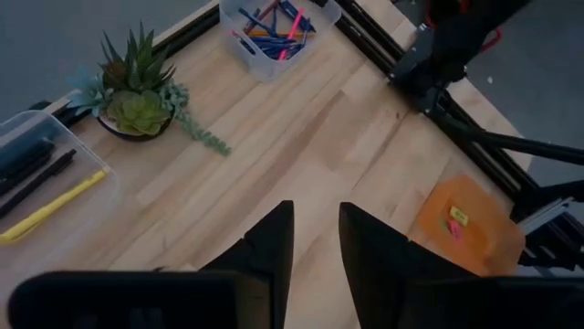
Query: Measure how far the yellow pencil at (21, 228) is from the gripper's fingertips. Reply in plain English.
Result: Distance from the claw tips to the yellow pencil at (21, 228) is estimated at 42.8 centimeters.
